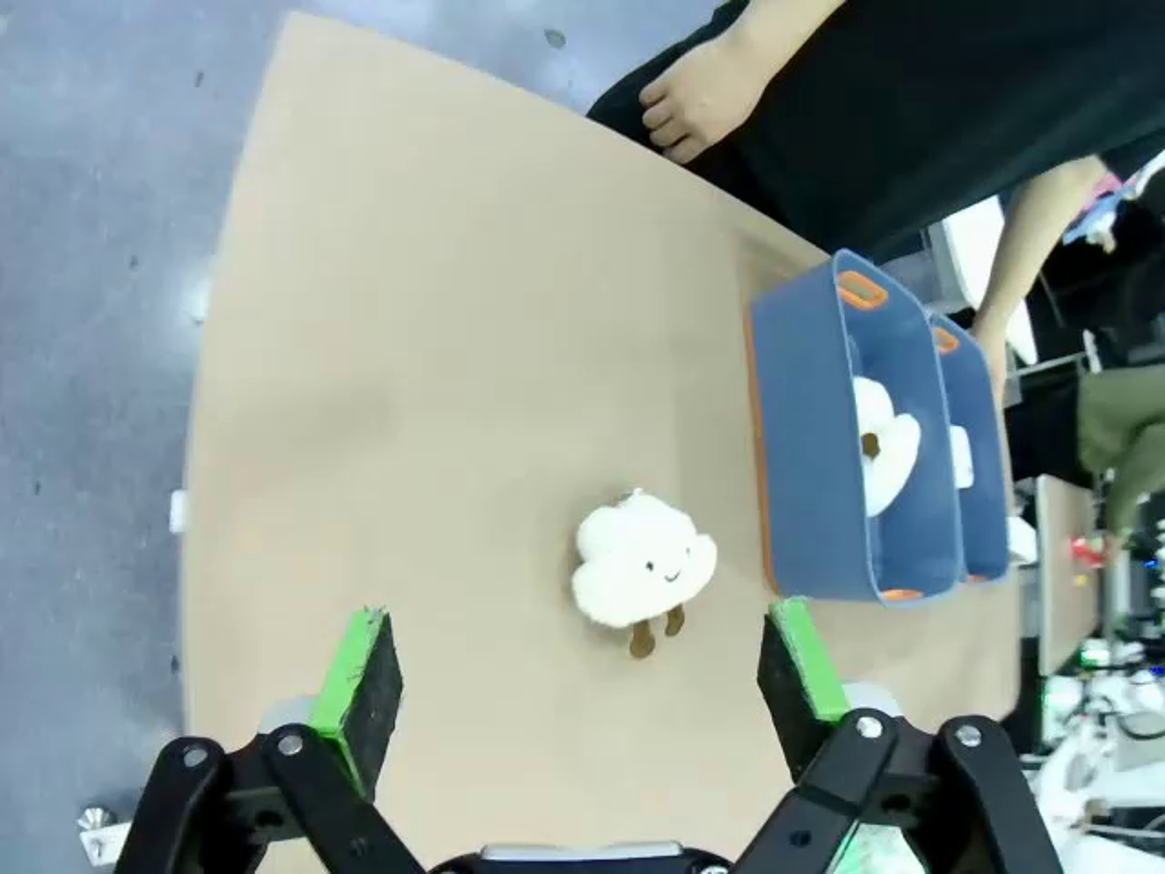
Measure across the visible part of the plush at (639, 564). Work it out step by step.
Physical span ≈ 8.4 cm
Endpoints: (595, 621), (681, 512)
Apparent span = √((681 - 595)² + (621 - 512)²) = 139 px
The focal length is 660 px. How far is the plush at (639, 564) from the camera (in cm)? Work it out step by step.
Distance = focal length × physical span / apparent span = 660 × 8.4 / 139 = 39.9 cm
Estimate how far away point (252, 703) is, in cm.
25.7
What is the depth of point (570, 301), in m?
0.414
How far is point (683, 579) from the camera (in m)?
0.381
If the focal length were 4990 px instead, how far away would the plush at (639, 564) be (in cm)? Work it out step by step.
Distance = focal length × physical span / apparent span = 4990 × 8.4 / 139 = 301.6 cm
